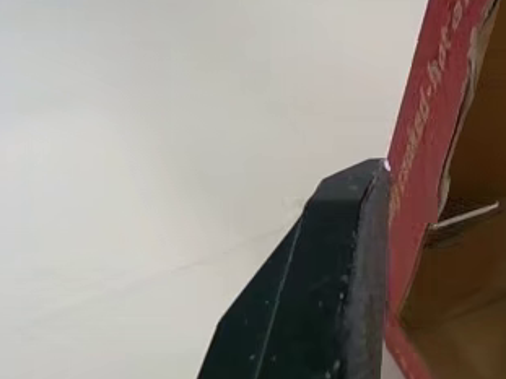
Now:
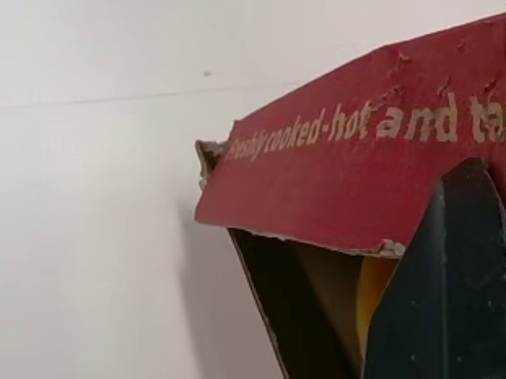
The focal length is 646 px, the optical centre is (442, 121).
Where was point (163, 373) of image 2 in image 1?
out of view
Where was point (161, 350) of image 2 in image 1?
out of view
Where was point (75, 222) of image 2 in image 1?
out of view
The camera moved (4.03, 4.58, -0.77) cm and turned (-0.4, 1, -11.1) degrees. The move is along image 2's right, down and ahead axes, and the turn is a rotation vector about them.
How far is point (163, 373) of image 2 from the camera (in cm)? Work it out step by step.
Same point in image 1: out of view, so can't triangulate
Estimated depth ≈ 20.5 cm
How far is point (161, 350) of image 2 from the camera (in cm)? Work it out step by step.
Same point in image 1: out of view, so can't triangulate
Estimated depth ≈ 21.1 cm
